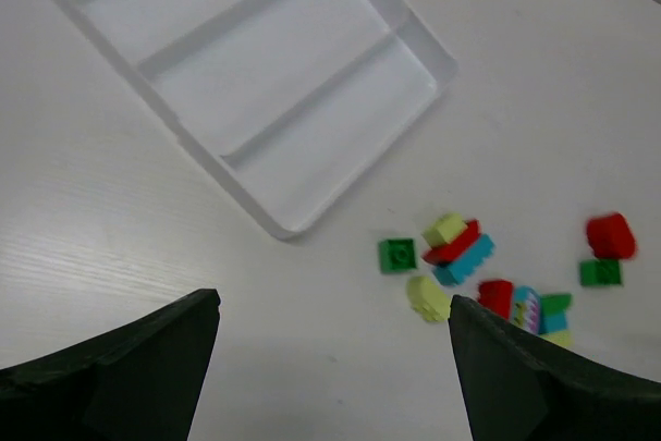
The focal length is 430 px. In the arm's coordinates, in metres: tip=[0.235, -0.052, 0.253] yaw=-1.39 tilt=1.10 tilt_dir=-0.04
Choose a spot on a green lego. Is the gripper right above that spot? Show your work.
Green lego: at (398, 253)
Where the gripper would land: (232, 318)
Offset right in the image ≈ 0.154 m
Offset up in the image ≈ 0.065 m
Image right, in the arm's axes = (cos(yaw), sin(yaw)) = (cos(-1.39), sin(-1.39)) = (0.180, -0.984)
Image up, in the arm's axes = (-sin(yaw), cos(yaw)) = (0.984, 0.180)
Move = offset right × image right + offset up × image up = 0.154 × (0.180, -0.984) + 0.065 × (0.984, 0.180) = (0.092, -0.140) m
Target = tip + move = (0.235, -0.052) + (0.092, -0.140) = (0.327, -0.192) m
Length of the move = √(0.092² + (-0.140)²) = 0.168 m
Lined up (within 0.02 m)? 0.168 ≥ 0.02, so no
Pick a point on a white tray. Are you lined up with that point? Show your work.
White tray: at (286, 87)
Where the gripper would land: (232, 318)
Offset right in the image ≈ 0.038 m
Offset up in the image ≈ 0.222 m
Image right, in the arm's axes = (cos(yaw), sin(yaw)) = (cos(-1.39), sin(-1.39)) = (0.180, -0.984)
Image up, in the arm's axes = (-sin(yaw), cos(yaw)) = (0.984, 0.180)
Move = offset right × image right + offset up × image up = 0.038 × (0.180, -0.984) + 0.222 × (0.984, 0.180) = (0.225, 0.003) m
Target = tip + move = (0.235, -0.052) + (0.225, 0.003) = (0.460, -0.049) m
Length of the move = √(0.225² + 0.003²) = 0.225 m
Lined up (within 0.02 m)? 0.225 ≥ 0.02, so no
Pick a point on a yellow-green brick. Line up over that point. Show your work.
Yellow-green brick: at (449, 228)
Where the gripper would land: (232, 318)
Offset right in the image ≈ 0.204 m
Offset up in the image ≈ 0.092 m
Image right, in the arm's axes = (cos(yaw), sin(yaw)) = (cos(-1.39), sin(-1.39)) = (0.180, -0.984)
Image up, in the arm's axes = (-sin(yaw), cos(yaw)) = (0.984, 0.180)
Move = offset right × image right + offset up × image up = 0.204 × (0.180, -0.984) + 0.092 × (0.984, 0.180) = (0.127, -0.184) m
Target = tip + move = (0.235, -0.052) + (0.127, -0.184) = (0.362, -0.236) m
Length of the move = √(0.127² + (-0.184)²) = 0.224 m
Lined up before moving (within 0.02 m)? 0.224 ≥ 0.02, so no
